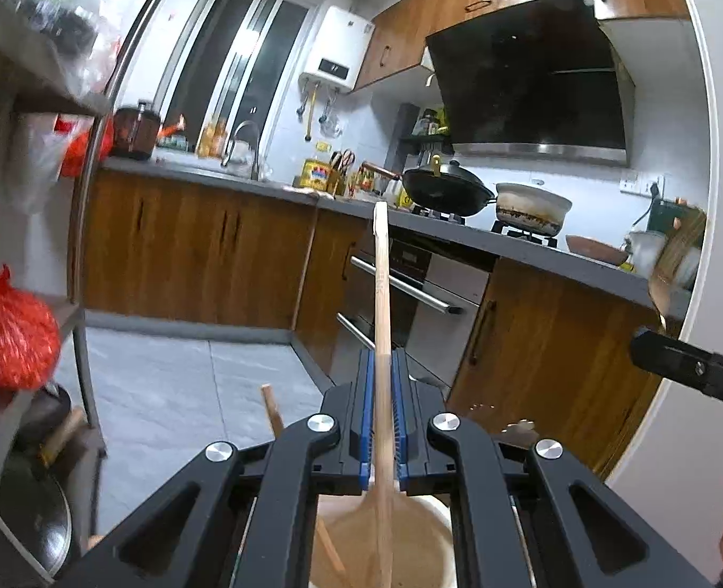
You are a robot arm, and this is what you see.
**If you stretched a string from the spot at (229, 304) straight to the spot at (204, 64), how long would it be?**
1553 mm

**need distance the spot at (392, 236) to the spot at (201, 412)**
903 mm

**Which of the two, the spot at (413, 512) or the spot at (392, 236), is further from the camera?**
The spot at (392, 236)

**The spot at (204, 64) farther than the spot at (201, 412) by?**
511 mm

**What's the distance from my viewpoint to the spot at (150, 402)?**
947 mm

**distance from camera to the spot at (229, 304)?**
1488 mm

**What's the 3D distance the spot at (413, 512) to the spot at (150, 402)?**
1167 mm

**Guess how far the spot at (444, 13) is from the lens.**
1075 mm

